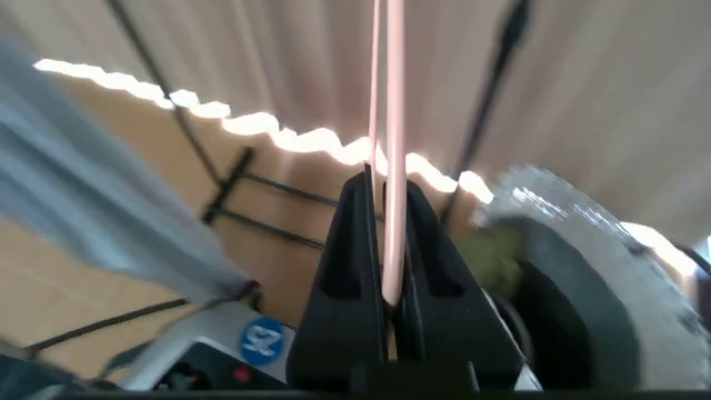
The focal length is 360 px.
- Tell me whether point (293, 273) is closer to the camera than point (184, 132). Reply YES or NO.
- YES
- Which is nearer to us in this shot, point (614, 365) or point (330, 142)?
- point (614, 365)
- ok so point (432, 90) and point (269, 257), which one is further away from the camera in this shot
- point (269, 257)
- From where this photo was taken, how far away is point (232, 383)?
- 748mm
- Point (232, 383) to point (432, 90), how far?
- 858mm
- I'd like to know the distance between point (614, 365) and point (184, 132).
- 1449mm
